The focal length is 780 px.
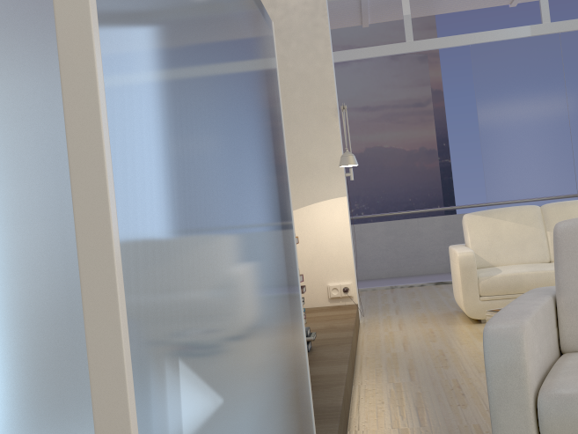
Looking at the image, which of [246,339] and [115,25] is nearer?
[115,25]

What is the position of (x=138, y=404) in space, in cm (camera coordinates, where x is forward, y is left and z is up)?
(75, 14, -18)

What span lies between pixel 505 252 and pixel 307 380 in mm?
4621

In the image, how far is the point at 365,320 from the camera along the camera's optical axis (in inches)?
269

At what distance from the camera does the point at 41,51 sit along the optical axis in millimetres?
730

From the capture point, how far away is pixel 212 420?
105cm

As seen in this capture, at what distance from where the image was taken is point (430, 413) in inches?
143

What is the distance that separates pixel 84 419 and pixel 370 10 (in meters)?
9.81

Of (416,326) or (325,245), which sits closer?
(416,326)

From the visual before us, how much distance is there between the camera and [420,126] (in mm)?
15986

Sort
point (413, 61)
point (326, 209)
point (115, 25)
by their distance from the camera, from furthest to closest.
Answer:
point (413, 61) > point (326, 209) > point (115, 25)

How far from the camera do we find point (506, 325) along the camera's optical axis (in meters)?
2.45

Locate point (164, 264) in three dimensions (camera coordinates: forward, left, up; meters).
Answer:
(0.89, 0.14, -0.05)

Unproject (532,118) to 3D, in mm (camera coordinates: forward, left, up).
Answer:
(9101, -2789, 1132)

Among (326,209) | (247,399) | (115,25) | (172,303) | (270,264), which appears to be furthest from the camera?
(326,209)

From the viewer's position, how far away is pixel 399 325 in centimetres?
639

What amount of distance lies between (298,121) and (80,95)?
240 inches

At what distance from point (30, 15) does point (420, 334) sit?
211 inches

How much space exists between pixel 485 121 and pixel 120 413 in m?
8.88

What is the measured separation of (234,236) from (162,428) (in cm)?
57

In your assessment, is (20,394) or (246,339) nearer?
(20,394)

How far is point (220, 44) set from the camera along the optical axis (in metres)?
1.41

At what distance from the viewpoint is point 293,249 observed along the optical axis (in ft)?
7.52
